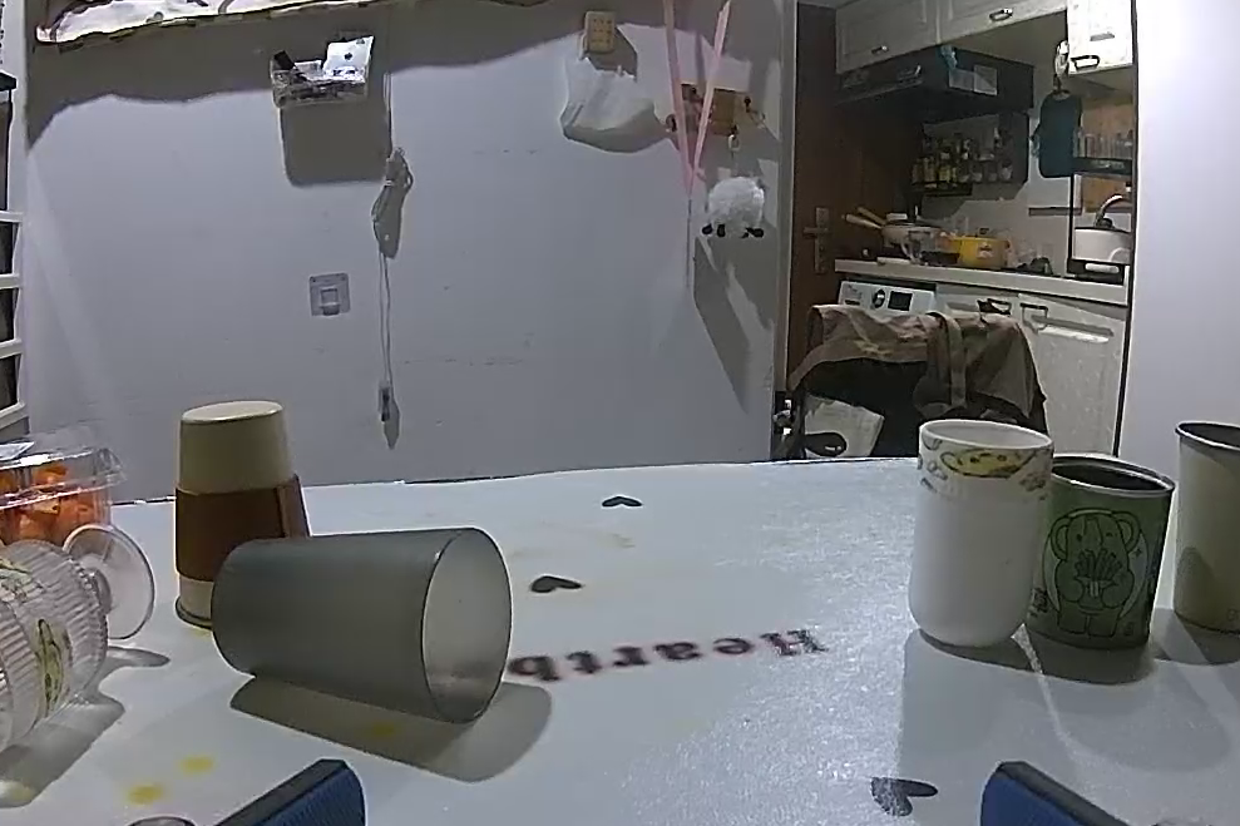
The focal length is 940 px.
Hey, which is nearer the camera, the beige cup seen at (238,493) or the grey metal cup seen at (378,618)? That's the grey metal cup.
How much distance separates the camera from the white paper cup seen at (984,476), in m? The depth is 0.40 meters.
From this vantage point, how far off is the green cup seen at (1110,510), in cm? 42 centimeters or so.
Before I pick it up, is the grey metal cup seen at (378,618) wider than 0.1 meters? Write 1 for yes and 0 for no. 0
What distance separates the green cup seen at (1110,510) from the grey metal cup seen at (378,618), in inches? Around 13 inches, point to point.
